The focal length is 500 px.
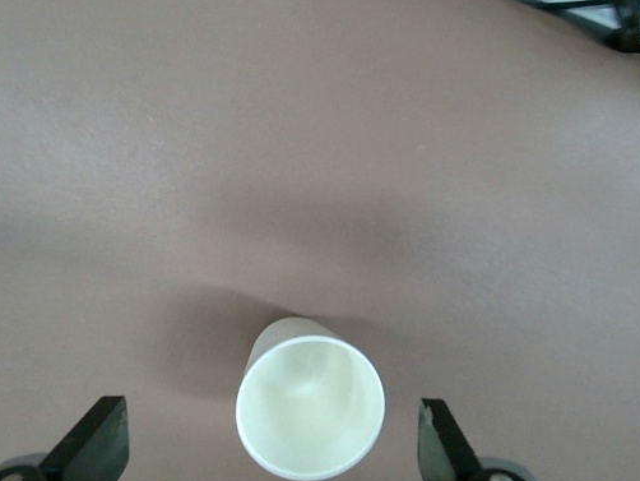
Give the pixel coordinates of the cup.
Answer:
[310, 405]

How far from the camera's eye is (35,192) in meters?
0.296

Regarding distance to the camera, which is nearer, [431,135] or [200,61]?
[200,61]

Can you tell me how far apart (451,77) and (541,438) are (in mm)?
272

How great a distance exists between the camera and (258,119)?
315mm

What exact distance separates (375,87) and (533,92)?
0.373 ft

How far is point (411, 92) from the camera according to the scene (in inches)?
13.03

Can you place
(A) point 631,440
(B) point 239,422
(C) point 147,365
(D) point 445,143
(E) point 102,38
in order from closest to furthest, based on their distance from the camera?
1. (B) point 239,422
2. (E) point 102,38
3. (C) point 147,365
4. (D) point 445,143
5. (A) point 631,440

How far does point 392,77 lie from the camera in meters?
0.328

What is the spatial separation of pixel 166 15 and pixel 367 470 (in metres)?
0.333

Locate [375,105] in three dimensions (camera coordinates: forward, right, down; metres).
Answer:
(0.328, 0.037, -0.089)

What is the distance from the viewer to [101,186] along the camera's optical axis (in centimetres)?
30.2

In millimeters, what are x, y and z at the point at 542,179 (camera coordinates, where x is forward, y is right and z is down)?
(353, 157, -43)

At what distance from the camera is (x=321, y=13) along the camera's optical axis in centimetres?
31.6

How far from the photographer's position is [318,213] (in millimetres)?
328

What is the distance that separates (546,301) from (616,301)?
57 millimetres

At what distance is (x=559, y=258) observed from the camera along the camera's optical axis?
36.2 cm

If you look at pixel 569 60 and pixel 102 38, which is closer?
pixel 102 38
